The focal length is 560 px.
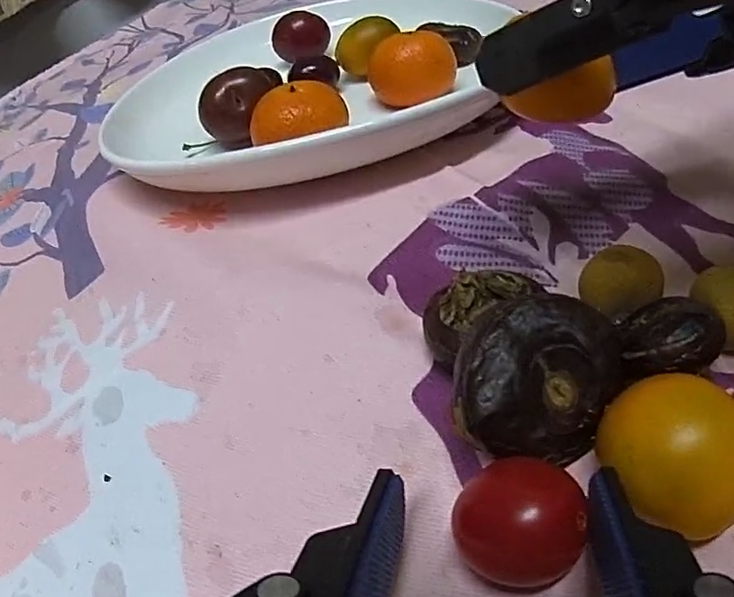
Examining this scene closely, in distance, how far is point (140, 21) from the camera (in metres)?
0.58

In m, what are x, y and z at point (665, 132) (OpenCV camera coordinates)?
(0.143, -0.087, 0.239)

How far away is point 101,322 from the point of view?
0.694ft

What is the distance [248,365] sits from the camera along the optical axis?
180mm

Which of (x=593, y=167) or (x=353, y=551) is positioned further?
(x=593, y=167)

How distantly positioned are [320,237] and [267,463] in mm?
97

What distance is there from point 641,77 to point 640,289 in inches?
2.66

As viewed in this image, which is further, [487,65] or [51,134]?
[51,134]

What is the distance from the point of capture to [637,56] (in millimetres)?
145

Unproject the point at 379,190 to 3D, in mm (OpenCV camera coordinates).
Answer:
(4, -46, 234)

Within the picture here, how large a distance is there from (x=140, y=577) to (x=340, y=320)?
0.339 ft

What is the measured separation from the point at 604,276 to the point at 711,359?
0.04 meters

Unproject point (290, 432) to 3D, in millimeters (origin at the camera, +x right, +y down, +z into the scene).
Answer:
(-23, 38, 159)

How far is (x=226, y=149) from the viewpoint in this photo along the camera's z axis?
28.2 cm

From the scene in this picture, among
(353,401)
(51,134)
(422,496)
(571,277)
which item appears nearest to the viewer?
(422,496)

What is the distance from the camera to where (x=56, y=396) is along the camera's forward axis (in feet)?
0.62

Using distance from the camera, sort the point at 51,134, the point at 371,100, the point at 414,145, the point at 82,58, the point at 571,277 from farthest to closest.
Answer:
the point at 82,58, the point at 51,134, the point at 371,100, the point at 414,145, the point at 571,277

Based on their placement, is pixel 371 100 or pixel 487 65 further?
pixel 371 100

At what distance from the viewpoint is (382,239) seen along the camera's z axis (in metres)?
0.21

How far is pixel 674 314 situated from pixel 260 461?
122mm

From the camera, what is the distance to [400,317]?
0.18 m

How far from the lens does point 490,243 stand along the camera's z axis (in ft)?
0.66

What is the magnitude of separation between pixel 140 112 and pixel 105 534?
262 mm
